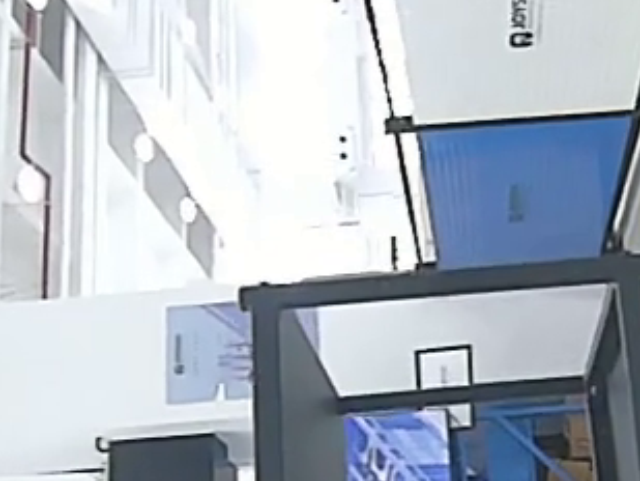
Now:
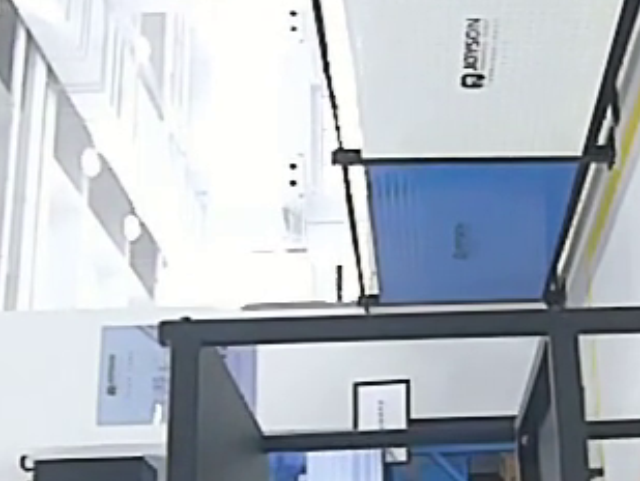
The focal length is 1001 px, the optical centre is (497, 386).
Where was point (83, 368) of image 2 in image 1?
[150, 348]
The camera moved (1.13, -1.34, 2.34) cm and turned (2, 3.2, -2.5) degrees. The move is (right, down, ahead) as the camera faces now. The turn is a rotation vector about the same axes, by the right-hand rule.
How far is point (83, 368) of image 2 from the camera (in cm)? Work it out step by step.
In image 1: (150, 348)
Lens distortion: small
Without the rotation = (150, 348) rotated by (-2, -3.2, 2.5) degrees = (88, 366)
Disparity in x = 88 - 83 = 5 px, too small to triangulate
Depth by eye ~ 362.2 cm
